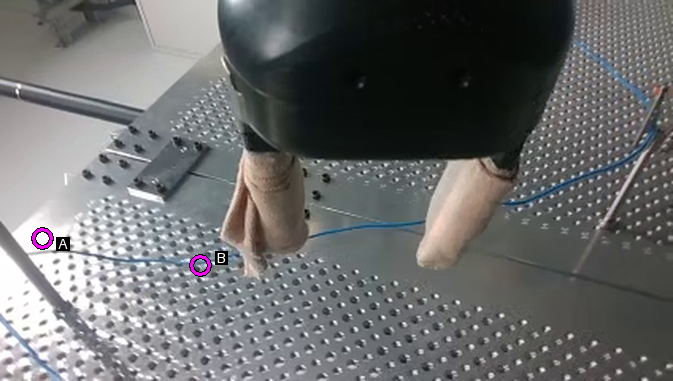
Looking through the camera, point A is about 20.2 inches away.
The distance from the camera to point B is 19.1 inches.
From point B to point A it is 7.1 inches.
